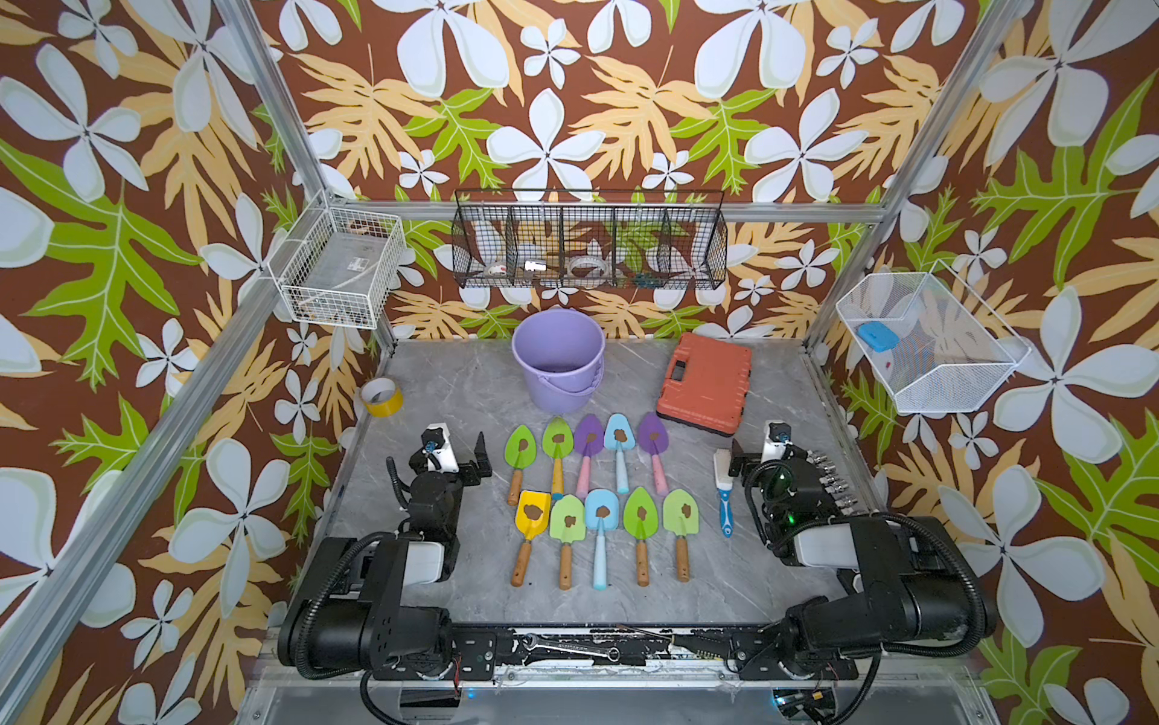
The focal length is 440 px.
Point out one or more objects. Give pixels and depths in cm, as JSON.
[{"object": "purple plastic bucket", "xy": [564, 370], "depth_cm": 94.0}, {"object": "black wire basket", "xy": [660, 240], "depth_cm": 98.1}, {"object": "blue object in basket", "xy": [878, 335], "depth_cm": 87.4}, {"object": "yellow tape roll", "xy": [381, 398], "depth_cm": 110.8}, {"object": "green pointed trowel wooden handle", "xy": [640, 515], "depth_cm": 91.2}, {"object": "green square trowel", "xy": [681, 515], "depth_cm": 91.8}]
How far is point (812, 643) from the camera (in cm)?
63.8
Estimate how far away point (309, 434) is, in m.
0.91
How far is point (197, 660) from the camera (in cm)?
63.3
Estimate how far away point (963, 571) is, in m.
0.44
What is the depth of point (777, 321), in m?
1.22
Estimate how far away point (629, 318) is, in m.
1.20
